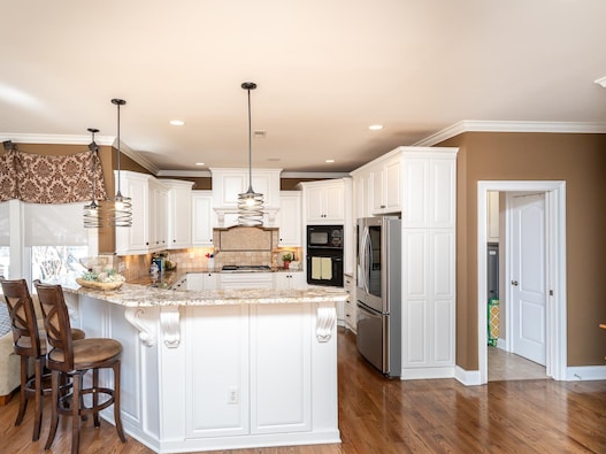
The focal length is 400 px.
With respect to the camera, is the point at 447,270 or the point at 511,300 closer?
the point at 447,270

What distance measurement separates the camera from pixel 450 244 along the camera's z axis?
4.23 metres

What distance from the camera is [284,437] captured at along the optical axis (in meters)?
2.76

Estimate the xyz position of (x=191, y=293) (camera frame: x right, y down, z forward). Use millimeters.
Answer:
(-766, 457, 2655)

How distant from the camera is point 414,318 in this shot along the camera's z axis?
418 cm

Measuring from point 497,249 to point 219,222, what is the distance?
4219 mm

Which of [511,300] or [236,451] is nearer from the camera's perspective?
[236,451]

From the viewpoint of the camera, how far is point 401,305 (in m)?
4.16

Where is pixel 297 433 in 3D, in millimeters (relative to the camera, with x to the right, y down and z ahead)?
(-45, 1464, 2778)

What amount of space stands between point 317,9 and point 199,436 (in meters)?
2.71

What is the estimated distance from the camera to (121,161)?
4.60 meters

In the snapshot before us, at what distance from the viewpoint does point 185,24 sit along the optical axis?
2.03 meters

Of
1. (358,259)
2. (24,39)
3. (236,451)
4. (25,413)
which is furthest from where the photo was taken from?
(358,259)

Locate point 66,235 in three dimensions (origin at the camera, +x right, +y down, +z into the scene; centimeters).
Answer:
(-264, 9, 424)

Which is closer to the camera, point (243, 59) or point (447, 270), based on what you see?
point (243, 59)

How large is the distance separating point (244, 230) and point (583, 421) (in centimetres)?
514

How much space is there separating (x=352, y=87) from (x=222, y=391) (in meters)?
2.39

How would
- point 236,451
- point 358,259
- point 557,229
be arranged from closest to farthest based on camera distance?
point 236,451 < point 557,229 < point 358,259

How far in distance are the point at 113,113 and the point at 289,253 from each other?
4.02m

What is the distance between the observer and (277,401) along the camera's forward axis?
2773 mm

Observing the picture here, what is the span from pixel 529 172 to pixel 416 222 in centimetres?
119

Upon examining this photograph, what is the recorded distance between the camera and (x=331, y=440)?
2805 millimetres

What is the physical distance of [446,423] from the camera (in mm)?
3163
